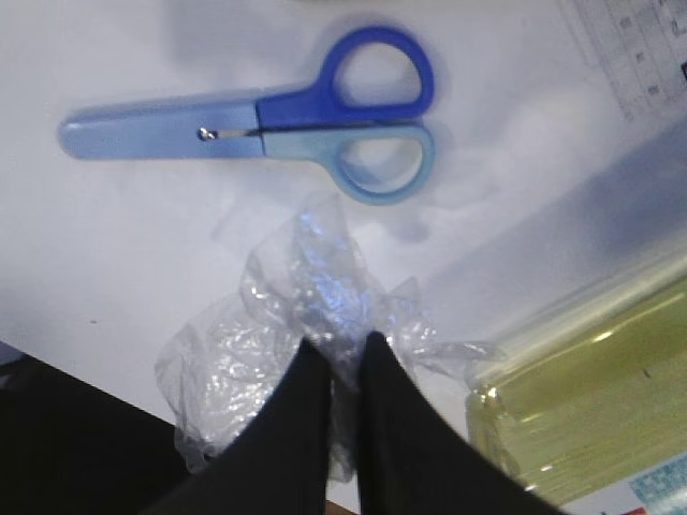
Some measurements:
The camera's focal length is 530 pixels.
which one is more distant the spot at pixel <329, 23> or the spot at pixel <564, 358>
The spot at pixel <564, 358>.
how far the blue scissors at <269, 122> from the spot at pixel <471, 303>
9.9 cm.
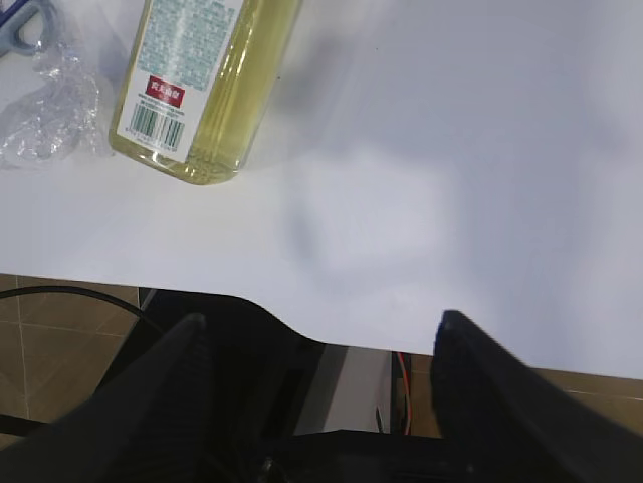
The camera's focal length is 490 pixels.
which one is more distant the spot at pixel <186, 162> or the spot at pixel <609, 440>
The spot at pixel <186, 162>.
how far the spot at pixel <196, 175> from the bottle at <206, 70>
4.9 cm.
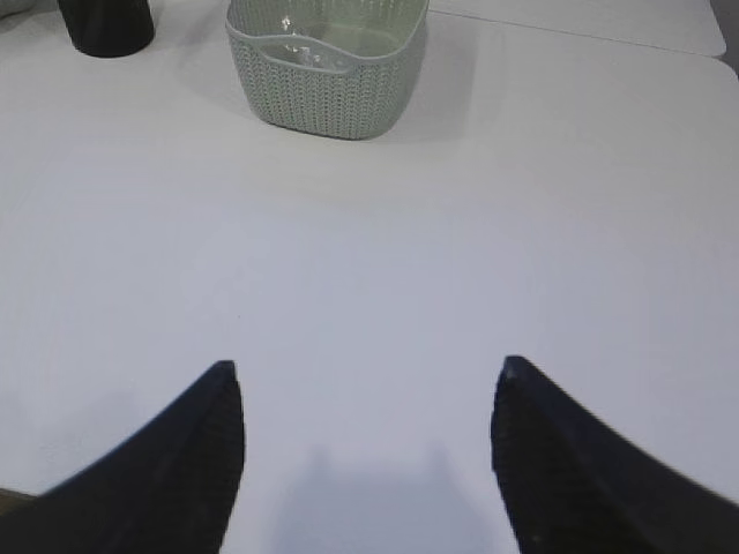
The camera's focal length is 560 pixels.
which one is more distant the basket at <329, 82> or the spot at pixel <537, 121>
The spot at pixel <537, 121>.
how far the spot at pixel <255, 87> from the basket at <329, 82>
7.0 cm.
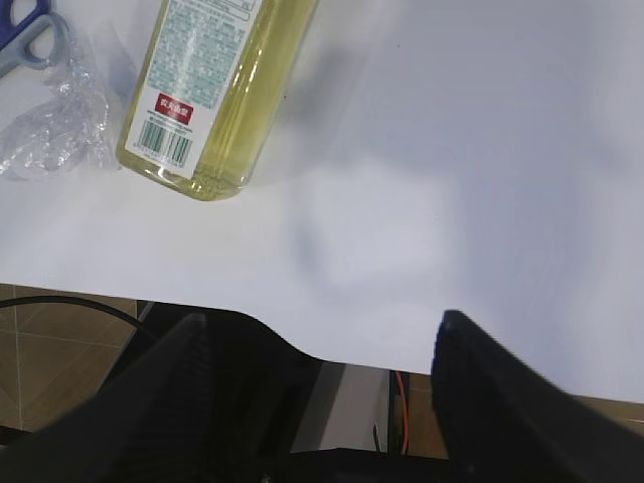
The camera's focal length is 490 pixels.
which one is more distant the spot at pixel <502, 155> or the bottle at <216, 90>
The spot at pixel <502, 155>.
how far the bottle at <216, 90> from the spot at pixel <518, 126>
15.8 cm.
